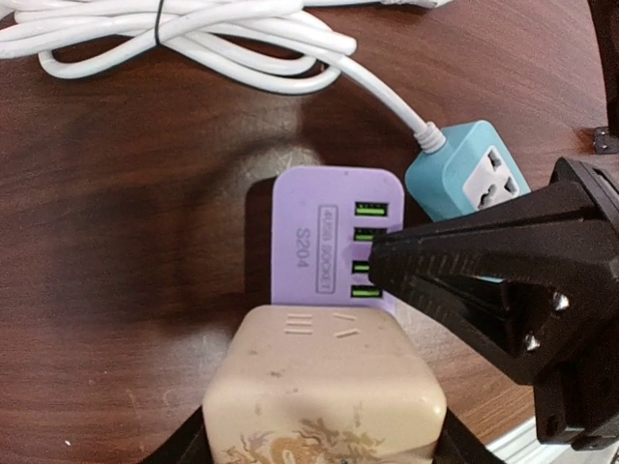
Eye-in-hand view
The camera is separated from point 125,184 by twelve centimetres.
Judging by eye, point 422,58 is sixteen centimetres from the camera.
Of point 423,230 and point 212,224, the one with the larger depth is point 212,224.
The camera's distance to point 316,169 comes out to twelve centimetres.
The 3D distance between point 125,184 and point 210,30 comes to eight centimetres.
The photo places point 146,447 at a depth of fourteen centimetres.
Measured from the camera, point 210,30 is eleven centimetres away.
